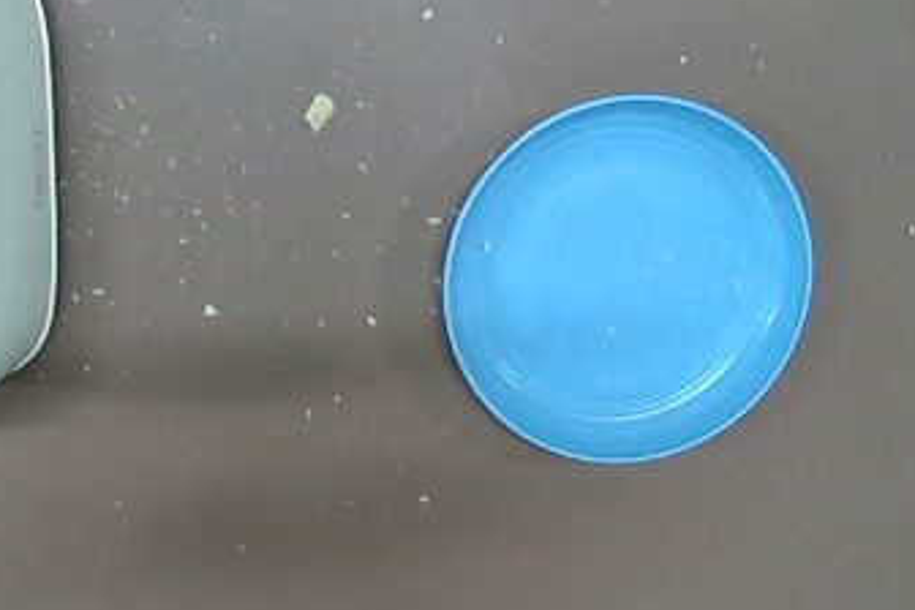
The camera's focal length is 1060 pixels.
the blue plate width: 19.7 cm
